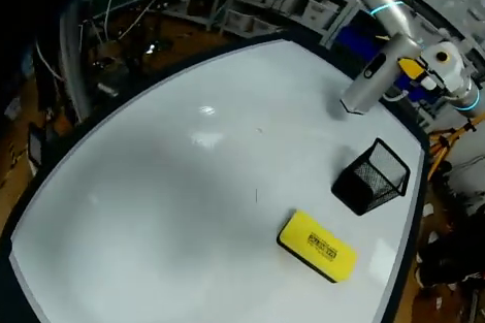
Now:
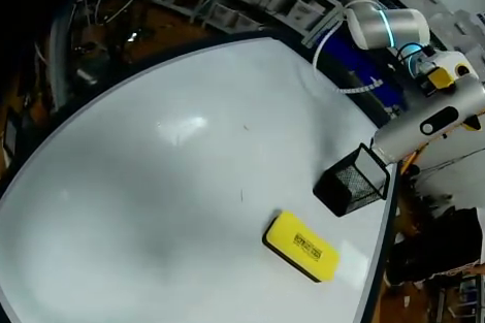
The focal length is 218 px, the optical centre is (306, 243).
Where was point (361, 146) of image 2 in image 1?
[377, 141]
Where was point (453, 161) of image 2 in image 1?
[484, 155]
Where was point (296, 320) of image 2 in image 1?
[311, 319]
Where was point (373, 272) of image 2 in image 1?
[395, 273]
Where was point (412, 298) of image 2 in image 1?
[444, 300]
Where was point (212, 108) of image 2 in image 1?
[228, 114]
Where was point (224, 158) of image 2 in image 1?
[241, 161]
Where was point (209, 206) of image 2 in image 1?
[226, 208]
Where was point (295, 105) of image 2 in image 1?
[313, 105]
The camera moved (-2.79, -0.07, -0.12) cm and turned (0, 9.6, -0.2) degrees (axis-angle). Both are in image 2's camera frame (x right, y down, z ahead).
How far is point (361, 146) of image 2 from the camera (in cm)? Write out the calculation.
In image 1: (377, 141)
Lens distortion: too large to triangulate
Depth by eye: about 31.8 cm
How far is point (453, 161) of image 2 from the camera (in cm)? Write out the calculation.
In image 1: (484, 155)
Lens distortion: too large to triangulate
Depth by eye: about 203.9 cm
